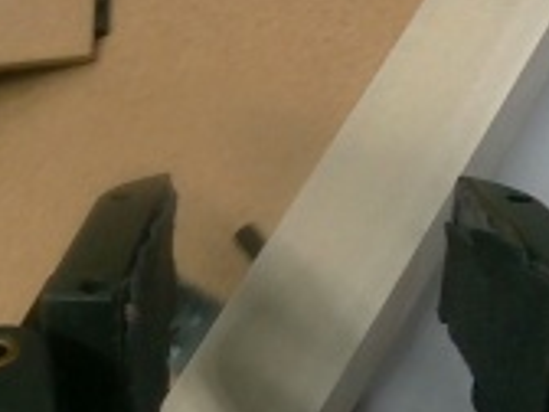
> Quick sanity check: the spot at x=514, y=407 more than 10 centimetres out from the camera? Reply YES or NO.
NO
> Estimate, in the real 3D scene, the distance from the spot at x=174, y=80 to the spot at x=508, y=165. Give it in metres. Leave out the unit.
0.076
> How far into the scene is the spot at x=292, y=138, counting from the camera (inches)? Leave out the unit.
5.1
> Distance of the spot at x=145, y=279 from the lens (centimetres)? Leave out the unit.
8.0
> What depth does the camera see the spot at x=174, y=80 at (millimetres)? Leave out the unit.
148
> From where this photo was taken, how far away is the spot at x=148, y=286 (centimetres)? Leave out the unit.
8.1
